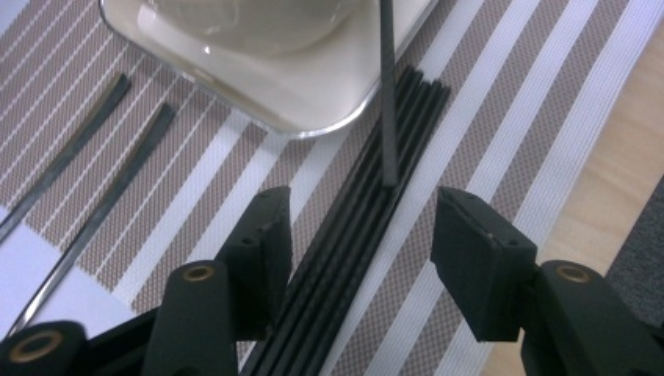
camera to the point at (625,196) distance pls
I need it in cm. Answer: Looks like 15.6 cm.
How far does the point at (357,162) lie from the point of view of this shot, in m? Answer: Roughly 0.152 m.
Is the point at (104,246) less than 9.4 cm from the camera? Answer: No.
